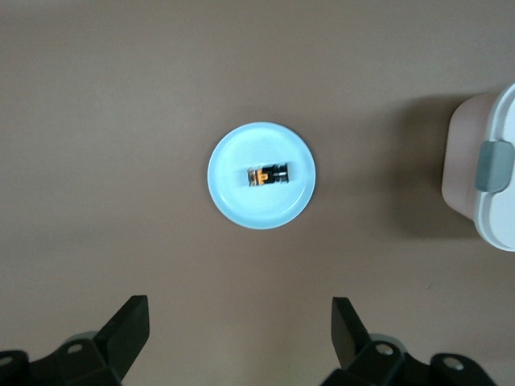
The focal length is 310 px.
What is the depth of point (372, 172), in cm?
55.0
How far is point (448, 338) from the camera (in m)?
0.63
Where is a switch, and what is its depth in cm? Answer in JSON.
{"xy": [269, 175], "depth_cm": 51.2}
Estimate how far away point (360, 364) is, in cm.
9.6
